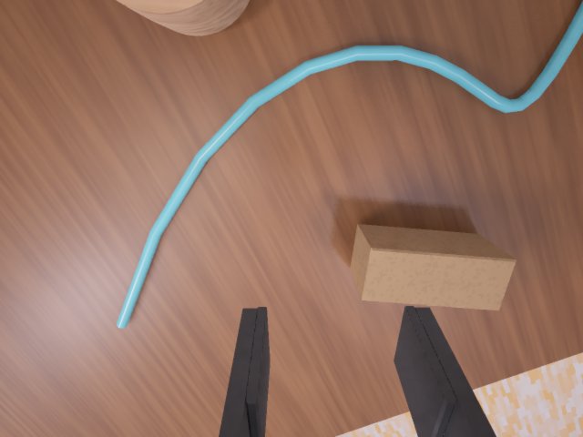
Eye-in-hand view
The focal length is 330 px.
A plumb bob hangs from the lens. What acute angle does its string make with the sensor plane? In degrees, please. 71 degrees.
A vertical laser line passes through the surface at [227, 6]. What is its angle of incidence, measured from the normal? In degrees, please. 88 degrees.
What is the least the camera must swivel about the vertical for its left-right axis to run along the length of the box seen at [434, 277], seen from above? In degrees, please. 5 degrees.
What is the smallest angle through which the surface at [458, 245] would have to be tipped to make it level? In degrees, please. 90 degrees.
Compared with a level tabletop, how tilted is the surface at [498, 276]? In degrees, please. 0 degrees.
